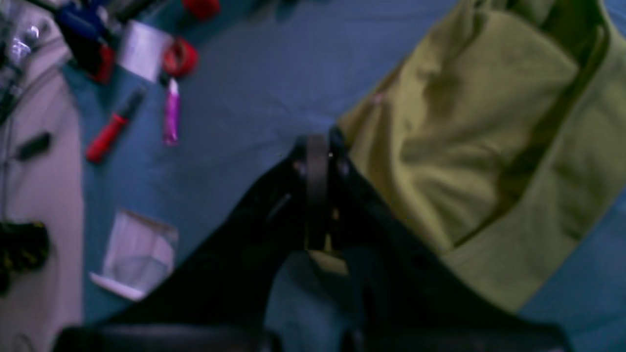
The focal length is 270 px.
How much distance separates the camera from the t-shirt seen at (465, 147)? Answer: 20.2 cm
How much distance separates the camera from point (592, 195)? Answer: 17.7 cm
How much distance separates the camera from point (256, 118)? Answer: 30.7 cm
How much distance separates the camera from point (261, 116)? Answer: 30.4 cm
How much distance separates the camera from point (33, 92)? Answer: 55.2 cm
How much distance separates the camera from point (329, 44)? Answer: 28.0 cm
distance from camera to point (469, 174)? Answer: 20.4 cm
